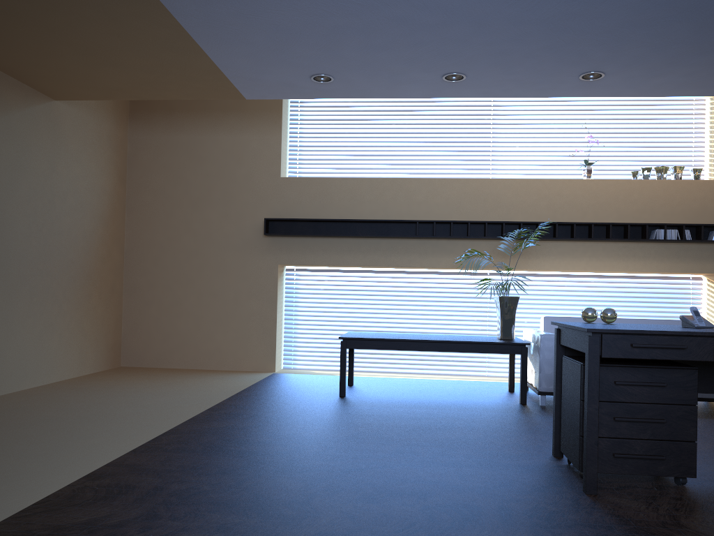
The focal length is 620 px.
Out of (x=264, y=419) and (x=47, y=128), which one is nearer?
(x=264, y=419)

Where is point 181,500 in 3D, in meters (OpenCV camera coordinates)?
(-0.87, 1.07, 3.07)

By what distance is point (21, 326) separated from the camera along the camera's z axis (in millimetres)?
6139

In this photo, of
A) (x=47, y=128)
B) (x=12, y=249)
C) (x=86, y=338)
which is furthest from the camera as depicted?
(x=86, y=338)

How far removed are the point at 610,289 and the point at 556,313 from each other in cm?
75

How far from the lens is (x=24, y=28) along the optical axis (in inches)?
188

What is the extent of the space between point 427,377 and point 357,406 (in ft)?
7.73

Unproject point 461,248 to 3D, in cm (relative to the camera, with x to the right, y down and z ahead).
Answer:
(132, -45, 781)

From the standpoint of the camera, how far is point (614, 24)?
4.44 m

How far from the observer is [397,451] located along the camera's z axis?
4116 mm

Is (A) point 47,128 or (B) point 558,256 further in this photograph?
(B) point 558,256

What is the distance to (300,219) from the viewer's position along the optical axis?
7.81m

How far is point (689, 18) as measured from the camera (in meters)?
4.32

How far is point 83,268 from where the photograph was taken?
7.24 m

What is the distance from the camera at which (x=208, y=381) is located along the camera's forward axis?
23.2 feet

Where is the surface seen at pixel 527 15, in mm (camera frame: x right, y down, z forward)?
(1198, -1885, 4342)

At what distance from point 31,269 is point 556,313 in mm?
6173

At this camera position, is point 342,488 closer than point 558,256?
Yes

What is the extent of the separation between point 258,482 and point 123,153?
6.08 metres

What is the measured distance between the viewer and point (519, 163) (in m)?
8.12

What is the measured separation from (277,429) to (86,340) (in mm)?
3756

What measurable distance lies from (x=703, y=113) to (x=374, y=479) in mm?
6986

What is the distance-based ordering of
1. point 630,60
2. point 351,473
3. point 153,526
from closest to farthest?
point 153,526 < point 351,473 < point 630,60
